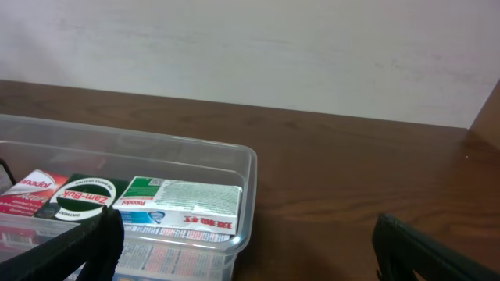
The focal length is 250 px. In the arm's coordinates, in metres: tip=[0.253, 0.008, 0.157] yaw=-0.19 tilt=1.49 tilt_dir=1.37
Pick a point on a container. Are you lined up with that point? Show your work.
Container: at (66, 148)
Spot straight below the gripper: below the image
Error right in the image ≈ -0.207 m
Error up in the image ≈ 0.183 m
Image right, in the arm's axes = (cos(yaw), sin(yaw)) = (cos(-0.19), sin(-0.19)) = (0.982, -0.189)
Image up, in the arm's axes = (-sin(yaw), cos(yaw)) = (0.189, 0.982)
Move = error right × image right + error up × image up = -0.207 × (0.982, -0.189) + 0.183 × (0.189, 0.982) = (-0.169, 0.219) m
Goal = tip + move = (0.253, 0.008) + (-0.169, 0.219) = (0.084, 0.227) m
Length of the move = √((-0.169)² + 0.219²) = 0.277 m
Lined up (within 0.02 m)? 0.277 ≥ 0.02, so no
